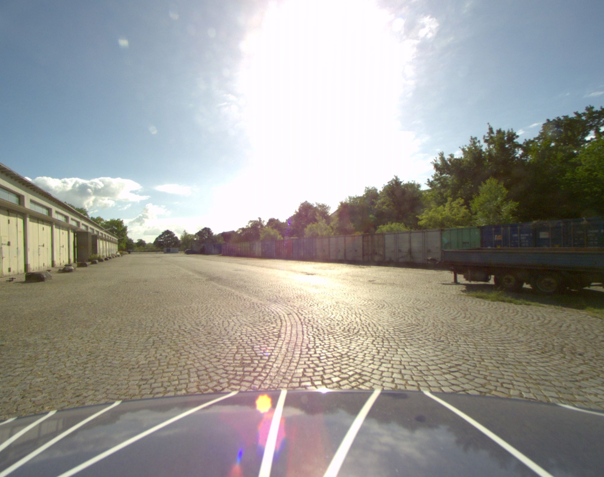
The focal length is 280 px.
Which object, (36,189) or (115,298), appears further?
(36,189)

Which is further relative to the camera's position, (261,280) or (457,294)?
(261,280)

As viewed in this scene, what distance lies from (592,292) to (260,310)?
10601mm

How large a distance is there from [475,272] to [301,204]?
6299 cm

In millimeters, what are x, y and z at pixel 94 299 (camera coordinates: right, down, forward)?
(-6768, 1987, 8494)

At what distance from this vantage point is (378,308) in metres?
7.43

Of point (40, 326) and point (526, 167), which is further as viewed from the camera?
point (526, 167)

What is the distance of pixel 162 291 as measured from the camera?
420 inches

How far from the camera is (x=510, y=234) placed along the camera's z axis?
52.5 feet

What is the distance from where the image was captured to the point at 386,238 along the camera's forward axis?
2327 cm

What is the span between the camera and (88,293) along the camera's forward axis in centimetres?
969

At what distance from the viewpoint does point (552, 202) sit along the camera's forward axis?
108 ft

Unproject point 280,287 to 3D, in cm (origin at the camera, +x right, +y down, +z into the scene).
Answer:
(-95, 210, 1154)

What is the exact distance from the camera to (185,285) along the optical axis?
12897mm

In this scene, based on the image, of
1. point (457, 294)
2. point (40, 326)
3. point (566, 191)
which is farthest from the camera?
point (566, 191)

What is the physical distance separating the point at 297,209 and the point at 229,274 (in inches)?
2243

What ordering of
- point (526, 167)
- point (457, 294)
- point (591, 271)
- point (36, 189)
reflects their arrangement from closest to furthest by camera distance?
point (591, 271) → point (457, 294) → point (36, 189) → point (526, 167)

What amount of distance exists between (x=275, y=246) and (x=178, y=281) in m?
26.3

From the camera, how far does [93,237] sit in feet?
120

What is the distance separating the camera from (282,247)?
3868 centimetres

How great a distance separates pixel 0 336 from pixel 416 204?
45.7m

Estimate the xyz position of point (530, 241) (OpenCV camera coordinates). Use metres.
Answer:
(11.83, 0.22, 15.23)

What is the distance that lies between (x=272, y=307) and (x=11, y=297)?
914 centimetres
